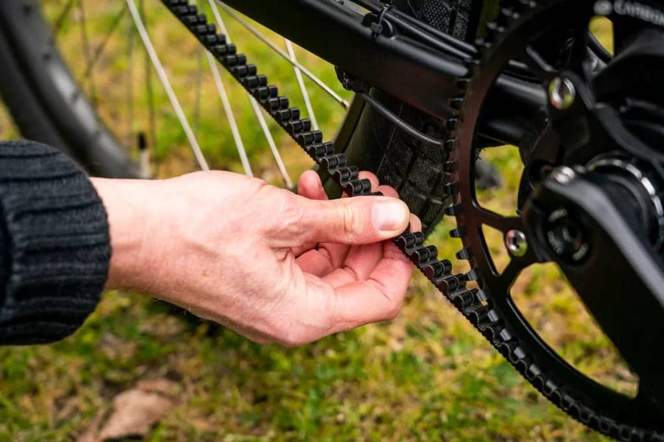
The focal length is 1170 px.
d(the wheel spoke located at (x=229, y=115), the screw located at (x=565, y=236)) = 14.2in
the screw located at (x=565, y=236) major axis length = 1.2in
